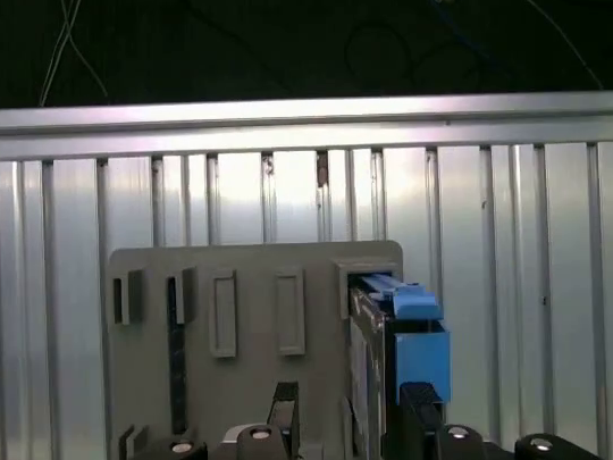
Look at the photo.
[request] What's the z-distance of the surface at column 192, row 249 from the camera? A rough figure will do.
[reply] 0.32 m
[request] is the camera less than 0.7 m away from the surface at column 238, row 76
(Y/N)
[reply] N
[request] what's the real distance the surface at column 229, row 346 to the surface at column 315, row 168
A rough figure will do.
[reply] 0.14 m
[request] the depth at the surface at column 561, row 257? A rough figure will do.
[reply] 0.32 m
[request] Guess how far the surface at column 387, row 166 is from the lens. A rough figure will do.
[reply] 0.33 m
[request] Let me know the depth of the surface at column 468, row 304. A rough figure will do.
[reply] 0.32 m
[request] how about the surface at column 229, row 346, is it farther than 0.1 m from the camera
(Y/N)
[reply] Y
